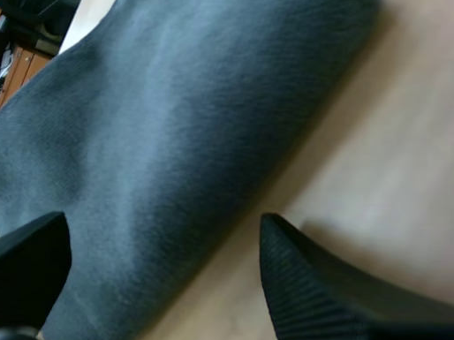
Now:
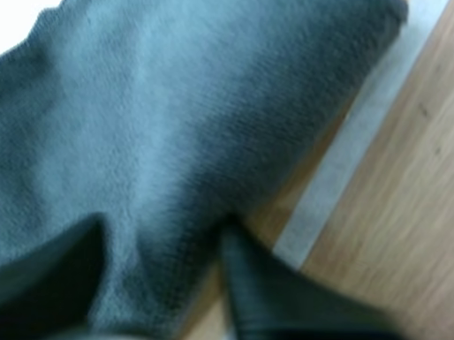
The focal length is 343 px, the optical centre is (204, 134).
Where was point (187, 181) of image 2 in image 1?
moved
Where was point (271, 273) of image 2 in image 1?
on the gripper
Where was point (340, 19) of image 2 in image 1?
moved
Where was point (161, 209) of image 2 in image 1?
moved
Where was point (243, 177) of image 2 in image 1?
moved
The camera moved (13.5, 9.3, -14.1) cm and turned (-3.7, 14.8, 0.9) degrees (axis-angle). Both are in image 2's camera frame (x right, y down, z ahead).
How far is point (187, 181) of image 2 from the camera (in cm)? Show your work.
In image 1: it moved, so can't triangulate
Estimated depth: about 9.7 cm
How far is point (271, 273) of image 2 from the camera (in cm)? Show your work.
In image 1: it moves with the camera, so can't triangulate
Estimated depth: about 7.2 cm
